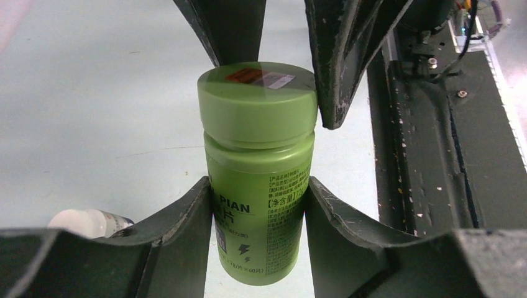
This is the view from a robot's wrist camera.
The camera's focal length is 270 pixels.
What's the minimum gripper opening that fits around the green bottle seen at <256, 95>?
1.7 inches
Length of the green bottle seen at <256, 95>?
4.6 inches
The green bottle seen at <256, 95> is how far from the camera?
3.7 inches
